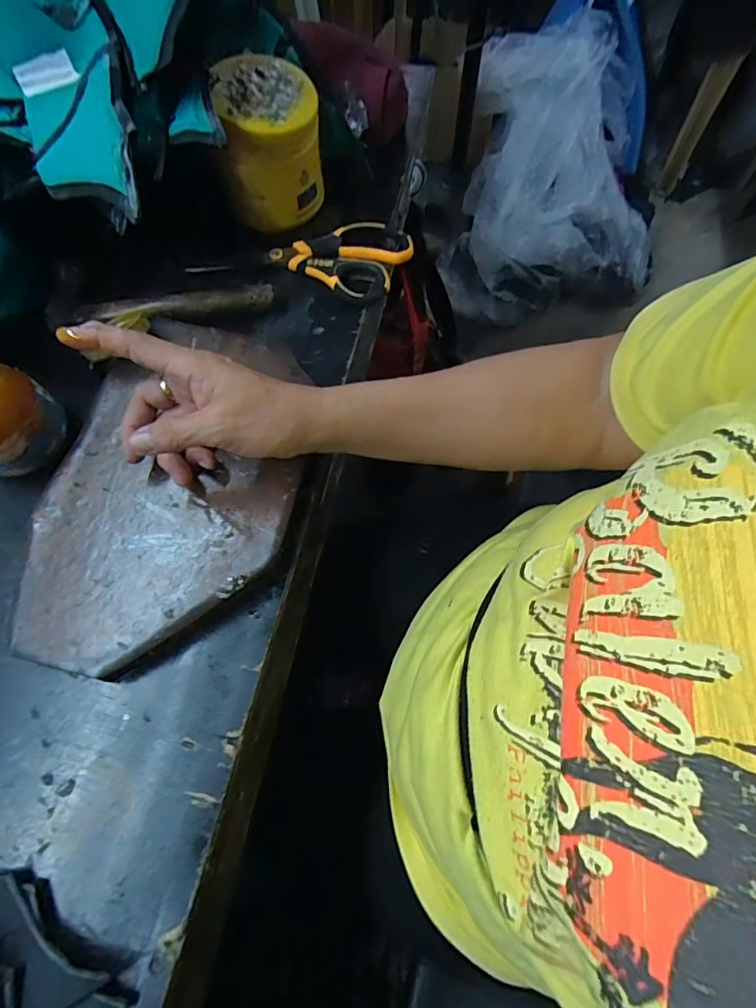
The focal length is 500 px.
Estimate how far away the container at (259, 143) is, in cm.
44.8
